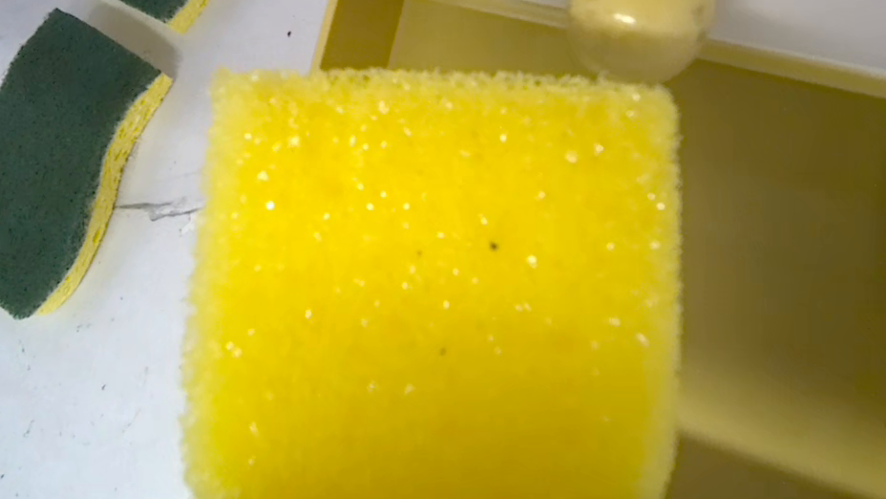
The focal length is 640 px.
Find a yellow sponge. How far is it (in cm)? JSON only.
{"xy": [437, 320], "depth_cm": 8.6}
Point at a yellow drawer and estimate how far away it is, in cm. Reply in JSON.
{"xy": [870, 213], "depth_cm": 20.4}
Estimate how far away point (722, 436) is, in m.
0.203
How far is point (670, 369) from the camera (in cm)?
8.5
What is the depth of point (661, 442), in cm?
8.2
